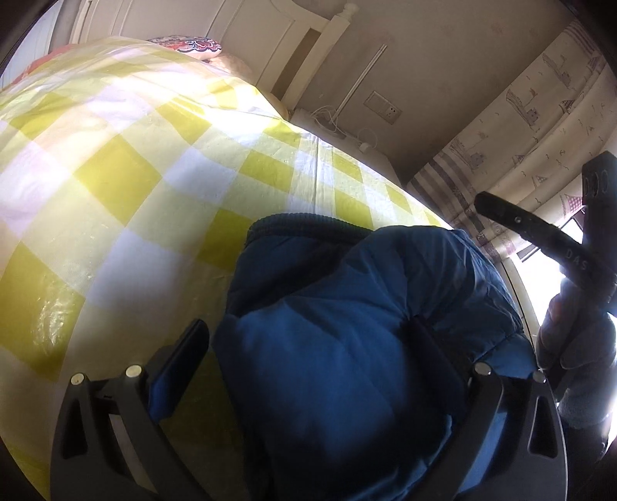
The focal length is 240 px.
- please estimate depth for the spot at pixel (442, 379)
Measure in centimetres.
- 7.5 cm
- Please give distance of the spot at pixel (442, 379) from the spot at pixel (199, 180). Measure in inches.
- 8.6 in
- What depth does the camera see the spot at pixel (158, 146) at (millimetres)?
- 161 mm
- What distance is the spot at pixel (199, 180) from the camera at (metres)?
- 0.188 m
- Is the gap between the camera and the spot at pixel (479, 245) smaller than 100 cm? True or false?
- true
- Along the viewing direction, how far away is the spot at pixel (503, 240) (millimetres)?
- 530 mm
